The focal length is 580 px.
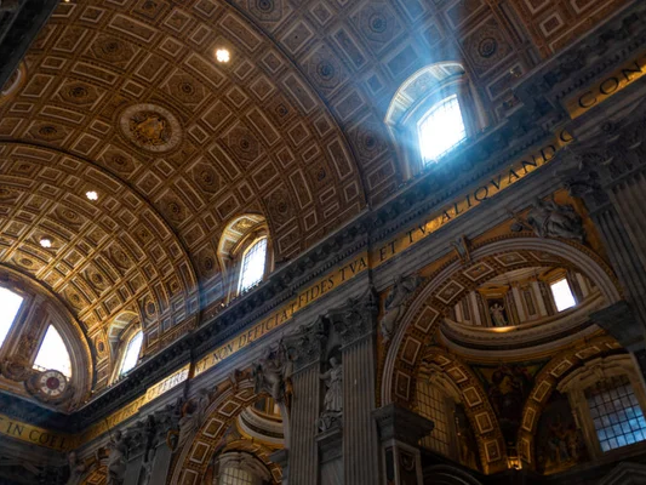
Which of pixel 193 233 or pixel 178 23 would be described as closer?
pixel 178 23

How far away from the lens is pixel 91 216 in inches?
776

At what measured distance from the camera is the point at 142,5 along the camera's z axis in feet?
46.9

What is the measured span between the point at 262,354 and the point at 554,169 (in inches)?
308

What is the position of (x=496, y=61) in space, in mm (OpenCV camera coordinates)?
(3619, -3783, 11992)

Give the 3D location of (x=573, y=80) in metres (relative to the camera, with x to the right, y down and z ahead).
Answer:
(4.15, -2.68, 9.48)

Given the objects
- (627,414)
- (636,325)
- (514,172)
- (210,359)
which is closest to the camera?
(636,325)

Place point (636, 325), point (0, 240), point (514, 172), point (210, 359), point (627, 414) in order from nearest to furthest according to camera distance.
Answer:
point (636, 325)
point (514, 172)
point (627, 414)
point (210, 359)
point (0, 240)

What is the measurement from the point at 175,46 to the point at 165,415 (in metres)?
9.78

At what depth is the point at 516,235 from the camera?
9.84m

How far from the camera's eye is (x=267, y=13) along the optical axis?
553 inches

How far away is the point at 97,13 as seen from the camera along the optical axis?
565 inches

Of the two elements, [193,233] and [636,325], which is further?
[193,233]

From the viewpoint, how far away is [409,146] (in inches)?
540

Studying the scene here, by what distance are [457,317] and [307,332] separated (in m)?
4.82

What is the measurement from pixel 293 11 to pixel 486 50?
4.68 m

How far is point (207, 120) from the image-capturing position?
649 inches

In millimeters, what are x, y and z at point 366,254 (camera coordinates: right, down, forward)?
(954, 251, 12594)

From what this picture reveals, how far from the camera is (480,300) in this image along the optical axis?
1605 centimetres

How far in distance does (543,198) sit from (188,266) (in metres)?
12.2

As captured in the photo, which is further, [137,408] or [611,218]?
[137,408]

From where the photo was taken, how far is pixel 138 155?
1782 cm

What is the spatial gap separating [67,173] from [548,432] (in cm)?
1578
